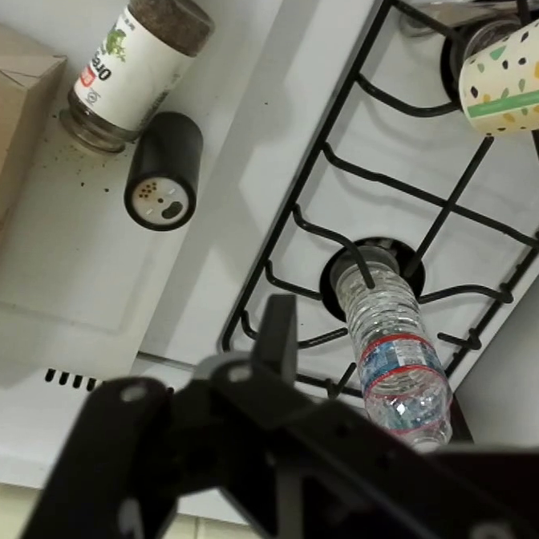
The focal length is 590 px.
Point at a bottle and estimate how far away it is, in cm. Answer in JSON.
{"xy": [407, 391], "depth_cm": 40.7}
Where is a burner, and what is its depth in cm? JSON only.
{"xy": [396, 247], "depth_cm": 53.0}
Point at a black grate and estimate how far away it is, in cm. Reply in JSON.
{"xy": [389, 6], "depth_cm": 41.2}
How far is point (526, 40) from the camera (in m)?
0.374
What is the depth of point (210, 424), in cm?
11.1
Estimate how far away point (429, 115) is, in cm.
44.2
